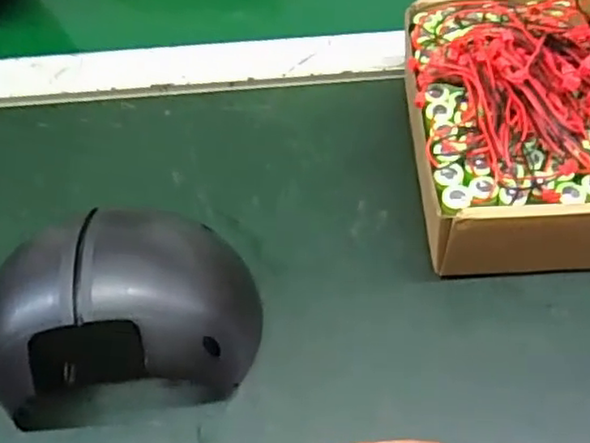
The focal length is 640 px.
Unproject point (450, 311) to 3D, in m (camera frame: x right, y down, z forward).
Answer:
(0.079, 0.046, 0.320)

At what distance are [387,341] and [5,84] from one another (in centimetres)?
31.7

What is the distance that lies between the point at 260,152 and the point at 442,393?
0.594ft

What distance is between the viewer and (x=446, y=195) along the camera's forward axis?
295 mm

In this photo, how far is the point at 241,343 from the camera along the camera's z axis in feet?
1.039

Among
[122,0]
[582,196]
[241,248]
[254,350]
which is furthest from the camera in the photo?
[122,0]

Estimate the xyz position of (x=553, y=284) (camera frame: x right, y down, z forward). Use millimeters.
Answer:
(134, 32, 320)

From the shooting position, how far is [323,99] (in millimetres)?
403

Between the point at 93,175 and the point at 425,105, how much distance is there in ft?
0.675

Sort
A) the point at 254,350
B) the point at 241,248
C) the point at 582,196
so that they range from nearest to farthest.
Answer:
the point at 582,196 < the point at 254,350 < the point at 241,248

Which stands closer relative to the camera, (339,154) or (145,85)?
(339,154)

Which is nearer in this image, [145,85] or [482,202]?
[482,202]

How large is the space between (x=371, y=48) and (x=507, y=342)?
226 millimetres

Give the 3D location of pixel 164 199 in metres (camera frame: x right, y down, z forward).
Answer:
(-0.076, -0.013, 0.382)

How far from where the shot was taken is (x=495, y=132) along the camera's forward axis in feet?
0.985

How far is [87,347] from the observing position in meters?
0.297

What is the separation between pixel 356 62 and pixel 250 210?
136 millimetres

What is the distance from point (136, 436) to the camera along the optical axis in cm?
30.1

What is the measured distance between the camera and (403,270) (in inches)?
13.31

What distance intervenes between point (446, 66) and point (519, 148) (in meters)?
0.062

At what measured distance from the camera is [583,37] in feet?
1.050

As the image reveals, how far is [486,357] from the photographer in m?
0.303

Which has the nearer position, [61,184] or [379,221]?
[379,221]
